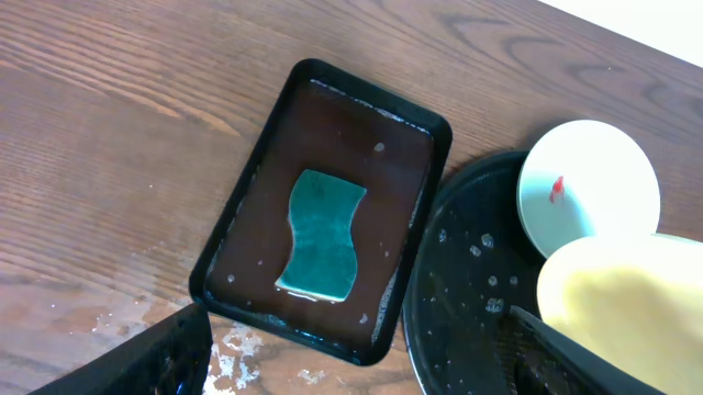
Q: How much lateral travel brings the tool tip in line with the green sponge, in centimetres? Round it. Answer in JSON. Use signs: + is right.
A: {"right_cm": -3}
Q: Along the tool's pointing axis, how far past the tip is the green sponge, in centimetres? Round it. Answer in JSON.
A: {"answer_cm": 23}
